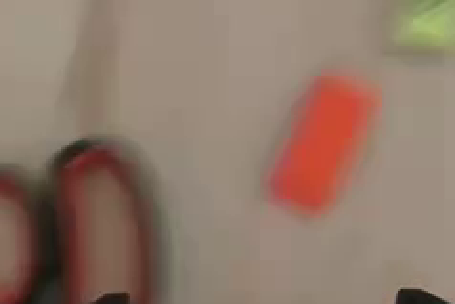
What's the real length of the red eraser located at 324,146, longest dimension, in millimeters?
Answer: roughly 48 millimeters
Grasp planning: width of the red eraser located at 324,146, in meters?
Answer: roughly 0.023 meters
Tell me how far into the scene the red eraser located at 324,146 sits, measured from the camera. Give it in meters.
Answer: roughly 0.206 meters
